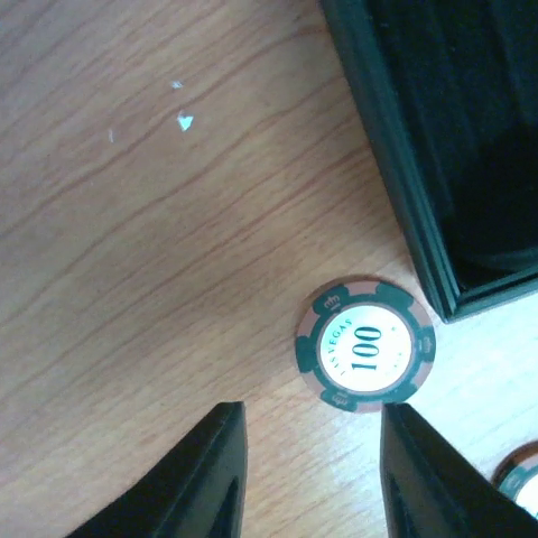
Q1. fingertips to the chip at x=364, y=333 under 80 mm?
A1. yes

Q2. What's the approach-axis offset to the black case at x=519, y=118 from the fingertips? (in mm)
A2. 37 mm

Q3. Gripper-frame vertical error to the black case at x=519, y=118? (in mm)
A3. up: 61 mm

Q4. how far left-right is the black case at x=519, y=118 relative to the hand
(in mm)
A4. right: 48 mm

